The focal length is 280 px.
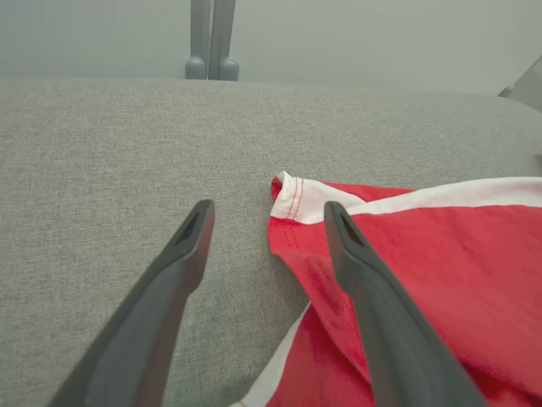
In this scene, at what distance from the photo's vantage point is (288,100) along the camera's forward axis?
11.23 inches

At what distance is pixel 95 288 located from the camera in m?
0.136

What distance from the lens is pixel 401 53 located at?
0.656 m

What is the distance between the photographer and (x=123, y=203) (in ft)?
0.547

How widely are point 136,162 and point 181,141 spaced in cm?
3.8

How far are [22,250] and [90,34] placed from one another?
1.547 ft

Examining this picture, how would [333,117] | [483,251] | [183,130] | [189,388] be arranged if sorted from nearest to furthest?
1. [189,388]
2. [483,251]
3. [183,130]
4. [333,117]

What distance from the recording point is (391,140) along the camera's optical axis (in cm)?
27.6

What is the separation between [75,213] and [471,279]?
231 millimetres

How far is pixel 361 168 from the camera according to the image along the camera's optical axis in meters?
0.237

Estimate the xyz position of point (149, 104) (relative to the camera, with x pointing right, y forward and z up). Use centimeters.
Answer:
(-10.5, 23.2, 8.6)

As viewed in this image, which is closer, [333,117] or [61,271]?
[61,271]

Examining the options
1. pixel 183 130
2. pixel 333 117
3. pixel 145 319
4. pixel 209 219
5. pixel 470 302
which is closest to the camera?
pixel 145 319

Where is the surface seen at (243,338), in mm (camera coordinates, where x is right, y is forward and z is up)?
(-14, 140, -68)

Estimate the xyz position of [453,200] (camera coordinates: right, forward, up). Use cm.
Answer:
(12.8, 19.7, 0.2)

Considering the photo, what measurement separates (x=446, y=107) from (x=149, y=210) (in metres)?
0.390

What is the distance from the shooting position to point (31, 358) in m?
0.114

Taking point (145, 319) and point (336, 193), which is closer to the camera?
point (145, 319)

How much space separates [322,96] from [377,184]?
0.133 metres

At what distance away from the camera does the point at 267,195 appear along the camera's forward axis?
0.642 ft

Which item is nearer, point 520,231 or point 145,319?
point 145,319

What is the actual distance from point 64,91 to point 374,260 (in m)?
0.271

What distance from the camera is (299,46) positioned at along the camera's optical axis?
0.570m
